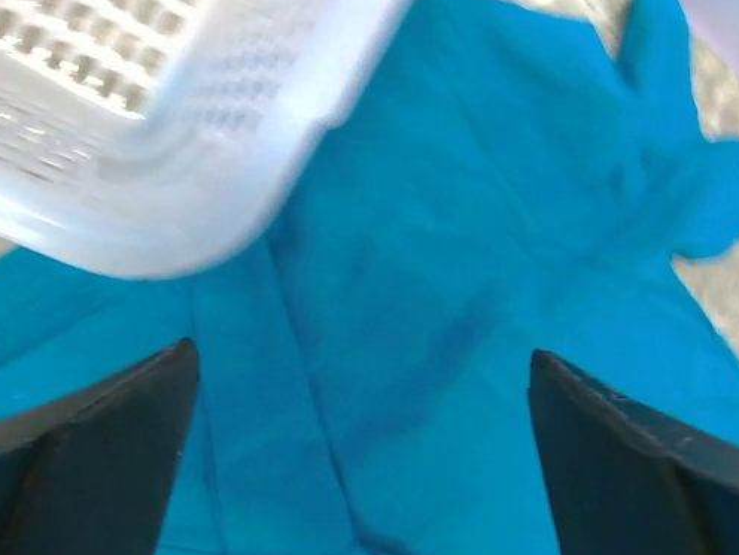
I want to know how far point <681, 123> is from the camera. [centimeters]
Roughly 31.5 cm from the viewpoint.

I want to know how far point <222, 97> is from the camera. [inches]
It's roughly 7.2 in from the lens.

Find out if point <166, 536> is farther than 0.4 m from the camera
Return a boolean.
false

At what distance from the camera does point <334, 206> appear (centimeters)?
26.3 cm from the camera.

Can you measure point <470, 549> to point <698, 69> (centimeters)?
I get 29.9 cm.

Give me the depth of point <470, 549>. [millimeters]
It's 316 mm away.

